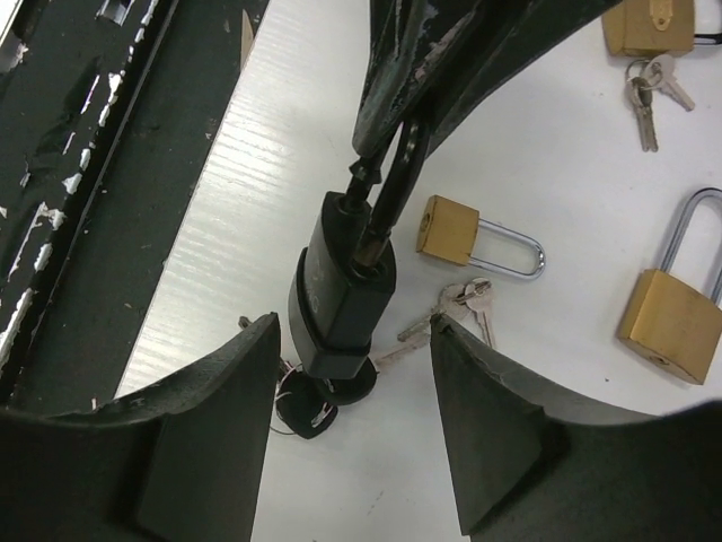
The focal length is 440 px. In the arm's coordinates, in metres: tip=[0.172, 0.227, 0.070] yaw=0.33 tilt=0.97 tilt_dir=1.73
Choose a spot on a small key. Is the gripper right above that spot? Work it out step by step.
Small key: pixel (449, 305)
Where the gripper would land: (355, 322)
Offset right in the image ≈ 0.065 m
Offset up in the image ≈ 0.005 m
Image right, in the arm's axes = (cos(yaw), sin(yaw)) = (cos(0.33), sin(0.33)) = (0.946, 0.324)
Image up, in the arm's axes = (-sin(yaw), cos(yaw)) = (-0.324, 0.946)
Move = offset right * image right + offset up * image up = 0.065 * (0.946, 0.324) + 0.005 * (-0.324, 0.946) = (0.060, 0.026) m
New position = tip + move = (0.172, 0.227) + (0.060, 0.026) = (0.232, 0.253) m
Distance to move = sqrt(0.060^2 + 0.026^2) = 0.065 m
Lined up (within 0.02 m)? 0.065 >= 0.02, so no
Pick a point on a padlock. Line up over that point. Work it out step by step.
Padlock: pixel (449, 228)
Where the gripper would land: (355, 322)
Offset right in the image ≈ 0.060 m
Offset up in the image ≈ 0.043 m
Image right, in the arm's axes = (cos(yaw), sin(yaw)) = (cos(0.33), sin(0.33)) = (0.946, 0.324)
Image up, in the arm's axes = (-sin(yaw), cos(yaw)) = (-0.324, 0.946)
Move = offset right * image right + offset up * image up = 0.060 * (0.946, 0.324) + 0.043 * (-0.324, 0.946) = (0.043, 0.060) m
New position = tip + move = (0.172, 0.227) + (0.043, 0.060) = (0.215, 0.287) m
Distance to move = sqrt(0.043^2 + 0.060^2) = 0.074 m
Lined up before moving (within 0.02 m)? 0.074 >= 0.02, so no
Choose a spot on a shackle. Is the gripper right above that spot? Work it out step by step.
Shackle: pixel (707, 192)
Where the gripper would land: (355, 322)
Offset right in the image ≈ 0.233 m
Offset up in the image ≈ 0.072 m
Image right, in the arm's axes = (cos(yaw), sin(yaw)) = (cos(0.33), sin(0.33)) = (0.946, 0.324)
Image up, in the arm's axes = (-sin(yaw), cos(yaw)) = (-0.324, 0.946)
Move = offset right * image right + offset up * image up = 0.233 * (0.946, 0.324) + 0.072 * (-0.324, 0.946) = (0.197, 0.144) m
New position = tip + move = (0.172, 0.227) + (0.197, 0.144) = (0.369, 0.371) m
Distance to move = sqrt(0.197^2 + 0.144^2) = 0.244 m
Lined up (within 0.02 m)? 0.244 >= 0.02, so no
